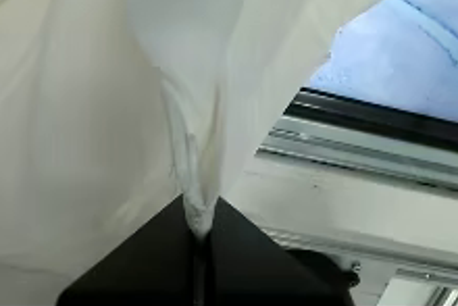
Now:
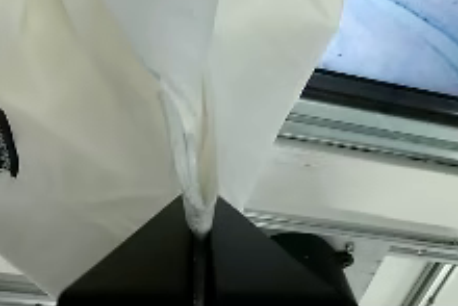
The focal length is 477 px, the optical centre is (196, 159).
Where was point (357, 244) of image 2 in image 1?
[363, 264]
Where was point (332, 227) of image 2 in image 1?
[338, 247]
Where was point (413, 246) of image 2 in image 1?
[421, 270]
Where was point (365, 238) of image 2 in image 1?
[372, 259]
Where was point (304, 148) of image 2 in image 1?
[312, 168]
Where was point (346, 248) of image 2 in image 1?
[352, 268]
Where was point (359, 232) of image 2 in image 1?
[366, 252]
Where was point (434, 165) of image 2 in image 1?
[443, 190]
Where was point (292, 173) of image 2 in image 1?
[300, 192]
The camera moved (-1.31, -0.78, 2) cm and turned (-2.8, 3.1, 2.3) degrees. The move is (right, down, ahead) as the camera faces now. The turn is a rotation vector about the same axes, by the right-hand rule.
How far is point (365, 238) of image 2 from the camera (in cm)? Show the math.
In image 1: (372, 259)
Lens distortion: small
Corrected for the turn = (372, 259) rotated by (2.8, -3.1, -2.3) degrees = (345, 227)
Disparity in x = 345 - 365 = -20 px
Pixels from centre = 345 - 196 = 149 px
Depth = (focal length * move right - pixels from centre * move ahead) / disparity = (477 * (-1.31) - 149 * 2) / (-20) = (-624.87 - 298) / (-20) = -922.87 / (-20) = 46.1 cm
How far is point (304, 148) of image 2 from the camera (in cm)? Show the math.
In image 1: (312, 168)
Lens distortion: small
Corrected for the turn = (312, 168) rotated by (2.8, -3.1, -2.3) degrees = (285, 141)
Disparity in x = 285 - 304 = -19 px
Pixels from centre = 285 - 196 = 89 px
Depth = (focal length * move right - pixels from centre * move ahead) / disparity = (477 * (-1.31) - 89 * 2) / (-19) = (-624.87 - 178) / (-19) = -802.87 / (-19) = 42.3 cm
